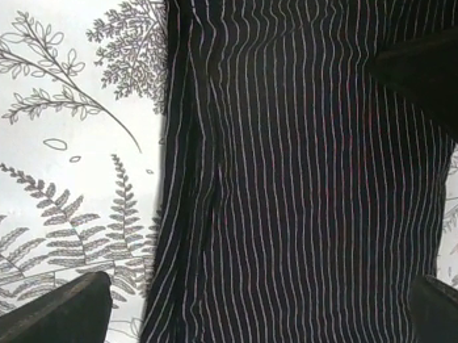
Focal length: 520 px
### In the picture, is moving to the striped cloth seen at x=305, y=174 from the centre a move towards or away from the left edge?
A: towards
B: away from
B

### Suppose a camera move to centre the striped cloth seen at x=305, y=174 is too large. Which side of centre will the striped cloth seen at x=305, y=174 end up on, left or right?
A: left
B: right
A

